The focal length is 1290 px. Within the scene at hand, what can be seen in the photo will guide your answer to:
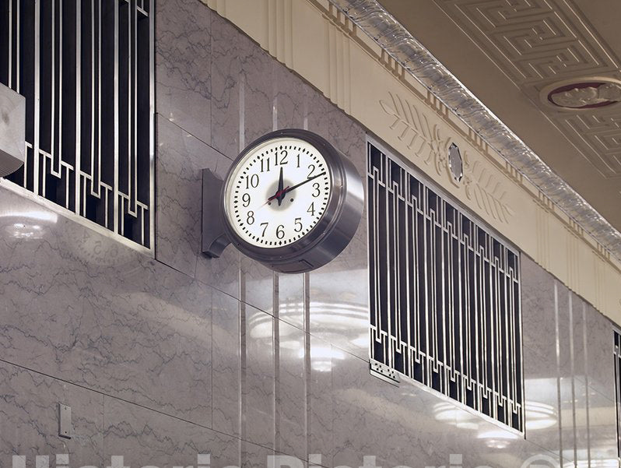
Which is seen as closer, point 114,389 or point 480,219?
point 114,389

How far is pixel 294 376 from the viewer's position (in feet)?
21.7

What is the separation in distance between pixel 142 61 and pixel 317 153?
892 mm

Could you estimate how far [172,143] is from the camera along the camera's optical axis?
19.2ft

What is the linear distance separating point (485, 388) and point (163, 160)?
4050mm

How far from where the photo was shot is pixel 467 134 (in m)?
9.34

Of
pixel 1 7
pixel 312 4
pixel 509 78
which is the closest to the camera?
pixel 1 7

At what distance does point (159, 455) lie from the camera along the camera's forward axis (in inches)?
212

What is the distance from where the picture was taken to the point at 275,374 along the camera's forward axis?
6.43 meters

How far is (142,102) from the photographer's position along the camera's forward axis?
5.73 meters

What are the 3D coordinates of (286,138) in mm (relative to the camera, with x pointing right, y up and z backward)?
(-105, 423, -5719)

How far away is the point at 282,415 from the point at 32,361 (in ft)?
6.48

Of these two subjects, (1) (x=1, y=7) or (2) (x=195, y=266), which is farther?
(2) (x=195, y=266)

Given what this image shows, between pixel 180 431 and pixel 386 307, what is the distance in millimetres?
2504

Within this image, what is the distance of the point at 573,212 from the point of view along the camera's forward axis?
10919 mm

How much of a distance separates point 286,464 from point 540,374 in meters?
4.08

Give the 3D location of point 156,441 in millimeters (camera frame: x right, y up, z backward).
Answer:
(-644, -867, -5381)

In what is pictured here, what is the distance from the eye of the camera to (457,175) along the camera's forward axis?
908cm

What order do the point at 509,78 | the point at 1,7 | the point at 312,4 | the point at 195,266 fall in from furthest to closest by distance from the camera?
the point at 509,78 → the point at 312,4 → the point at 195,266 → the point at 1,7

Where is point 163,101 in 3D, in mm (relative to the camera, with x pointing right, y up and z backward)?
(-665, 597, -5822)

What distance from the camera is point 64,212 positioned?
5.01 m

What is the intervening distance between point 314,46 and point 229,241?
1.89m

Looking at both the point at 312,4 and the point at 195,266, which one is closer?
the point at 195,266
